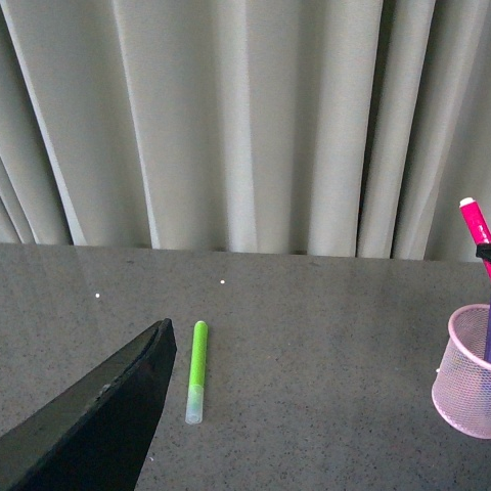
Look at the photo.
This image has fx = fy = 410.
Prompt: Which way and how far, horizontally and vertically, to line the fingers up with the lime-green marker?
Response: 11.6 centimetres to the left / 25.5 centimetres down

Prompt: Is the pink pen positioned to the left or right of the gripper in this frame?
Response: right

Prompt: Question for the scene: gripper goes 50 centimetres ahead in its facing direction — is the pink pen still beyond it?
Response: no

